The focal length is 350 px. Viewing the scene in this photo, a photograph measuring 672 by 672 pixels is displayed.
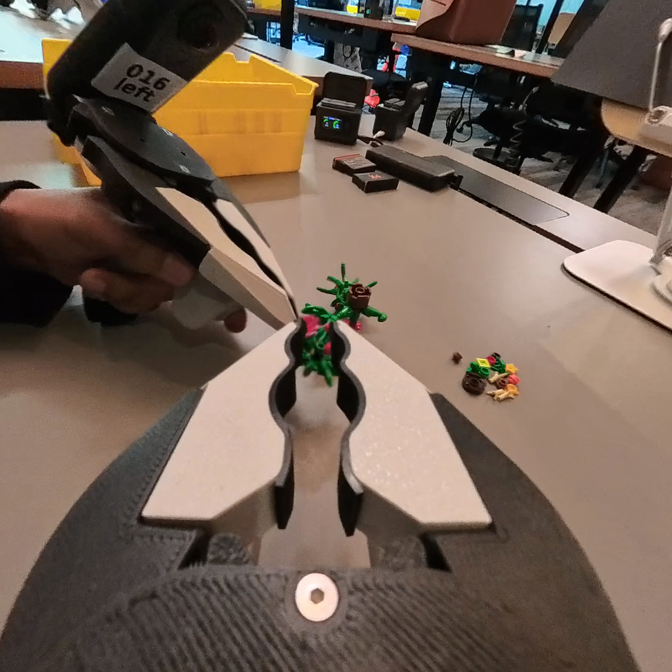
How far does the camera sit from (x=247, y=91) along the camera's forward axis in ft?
1.34

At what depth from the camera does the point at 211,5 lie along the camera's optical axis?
165 millimetres

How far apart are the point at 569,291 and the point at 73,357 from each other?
0.44 m

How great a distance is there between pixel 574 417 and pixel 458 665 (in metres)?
0.25

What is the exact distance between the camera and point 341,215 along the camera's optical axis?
0.43 m

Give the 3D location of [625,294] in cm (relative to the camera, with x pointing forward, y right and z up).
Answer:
(37.2, 28.8, 3.9)

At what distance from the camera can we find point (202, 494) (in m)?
0.07

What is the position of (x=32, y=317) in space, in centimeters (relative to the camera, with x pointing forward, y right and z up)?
(23.0, -20.7, 1.2)

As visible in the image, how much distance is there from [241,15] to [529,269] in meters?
0.34

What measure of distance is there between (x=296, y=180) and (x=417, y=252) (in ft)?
0.69

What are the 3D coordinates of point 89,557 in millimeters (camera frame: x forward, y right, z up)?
(54, -41, -37)

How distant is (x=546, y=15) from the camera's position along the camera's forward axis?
4867mm

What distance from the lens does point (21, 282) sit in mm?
218

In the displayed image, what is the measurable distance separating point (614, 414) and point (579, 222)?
14.59 inches

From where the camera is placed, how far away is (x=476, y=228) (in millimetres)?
453

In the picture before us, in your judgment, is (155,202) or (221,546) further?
(155,202)

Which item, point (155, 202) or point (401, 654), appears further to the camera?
point (155, 202)

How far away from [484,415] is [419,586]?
20.3cm

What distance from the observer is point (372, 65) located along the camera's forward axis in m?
3.10

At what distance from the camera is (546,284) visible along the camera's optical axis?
37.4 cm
